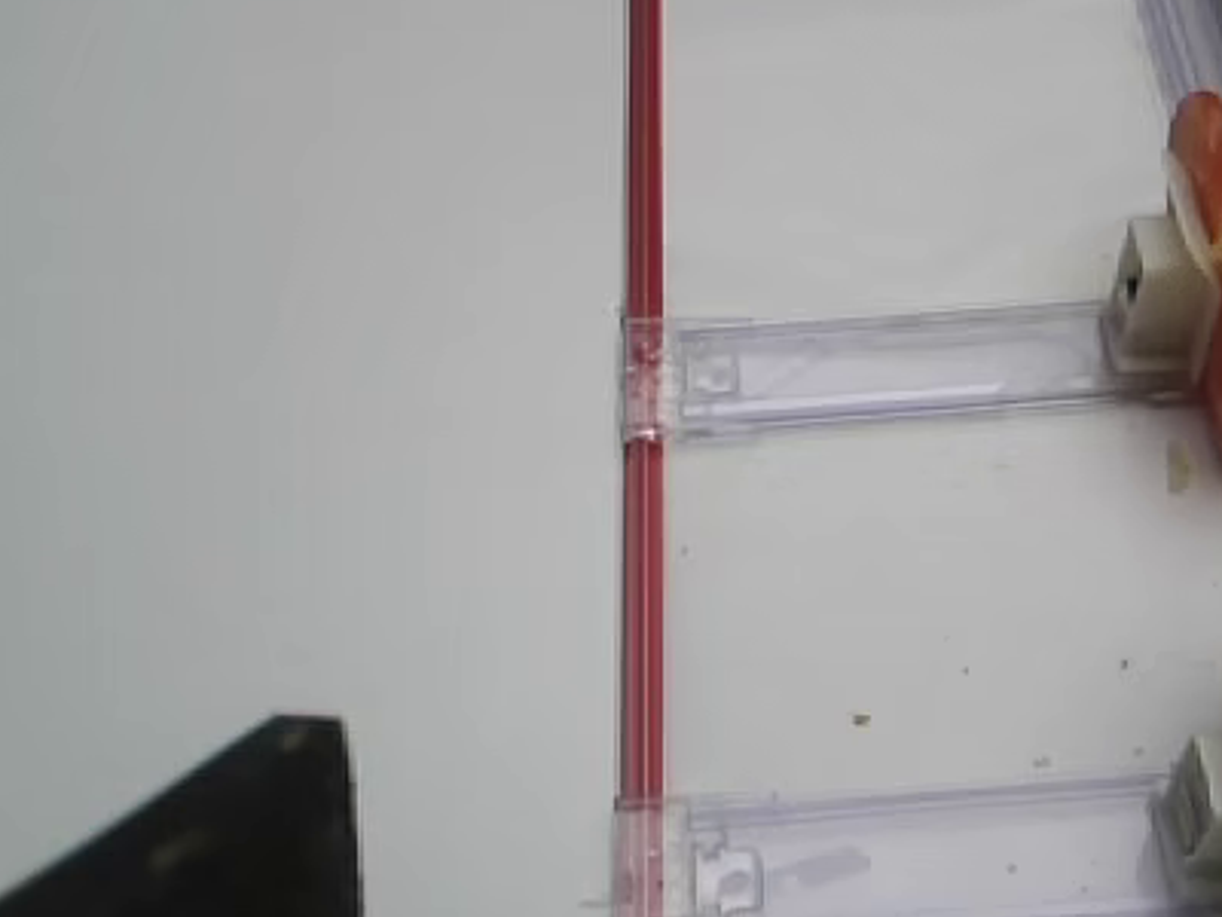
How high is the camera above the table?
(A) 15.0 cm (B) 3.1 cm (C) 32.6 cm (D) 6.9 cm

C

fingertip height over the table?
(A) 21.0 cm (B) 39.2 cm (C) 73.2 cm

A

